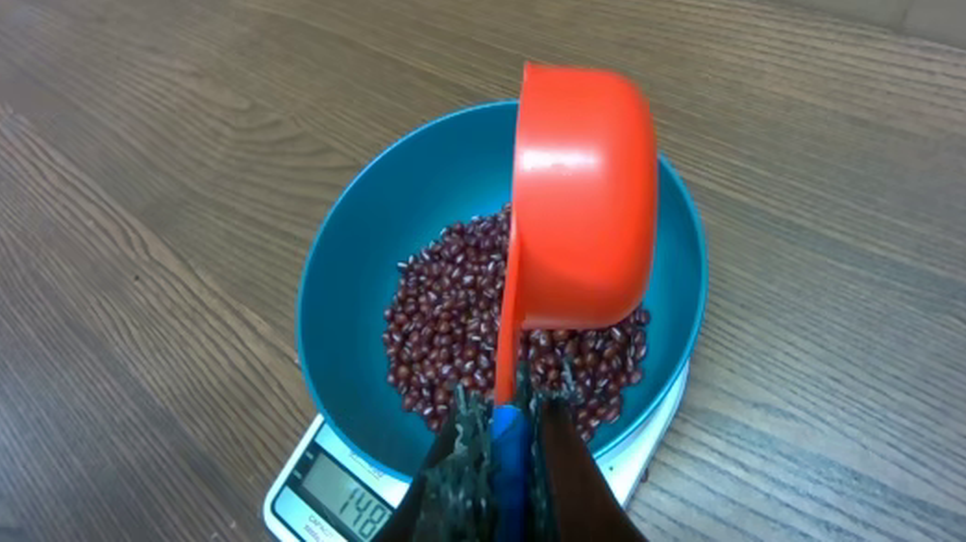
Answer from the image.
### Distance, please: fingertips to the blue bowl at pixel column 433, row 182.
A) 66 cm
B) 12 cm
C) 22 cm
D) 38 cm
C) 22 cm

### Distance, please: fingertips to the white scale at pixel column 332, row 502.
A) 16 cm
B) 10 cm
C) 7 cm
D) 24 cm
D) 24 cm

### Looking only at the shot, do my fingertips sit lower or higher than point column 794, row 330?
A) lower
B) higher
A) lower

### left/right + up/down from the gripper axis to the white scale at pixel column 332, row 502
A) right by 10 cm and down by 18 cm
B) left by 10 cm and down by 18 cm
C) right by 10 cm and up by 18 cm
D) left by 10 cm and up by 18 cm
B) left by 10 cm and down by 18 cm

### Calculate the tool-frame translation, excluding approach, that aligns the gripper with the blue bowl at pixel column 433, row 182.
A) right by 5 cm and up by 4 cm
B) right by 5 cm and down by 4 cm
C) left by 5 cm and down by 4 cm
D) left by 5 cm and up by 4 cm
C) left by 5 cm and down by 4 cm

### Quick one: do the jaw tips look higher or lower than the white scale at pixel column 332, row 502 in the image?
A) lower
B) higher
B) higher

